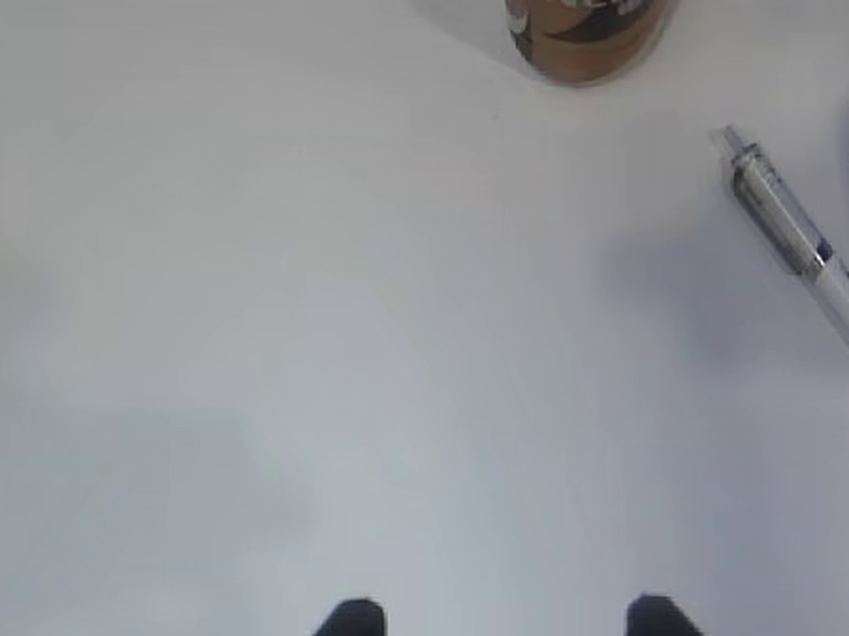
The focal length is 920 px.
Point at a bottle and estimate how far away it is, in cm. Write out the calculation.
Location: (580, 42)
Edges: (516, 42), (652, 42)
Apparent size = 652 - 516 = 136 px
Physical size ≈ 4.9 cm
Depth = focal length * physical size / apparent size = 920 * 4.9 / 136 = 33.1 cm
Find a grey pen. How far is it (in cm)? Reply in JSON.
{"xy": [759, 187], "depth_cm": 33.2}
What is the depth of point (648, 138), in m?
0.348
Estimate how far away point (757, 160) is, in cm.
33.4
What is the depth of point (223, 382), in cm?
35.0
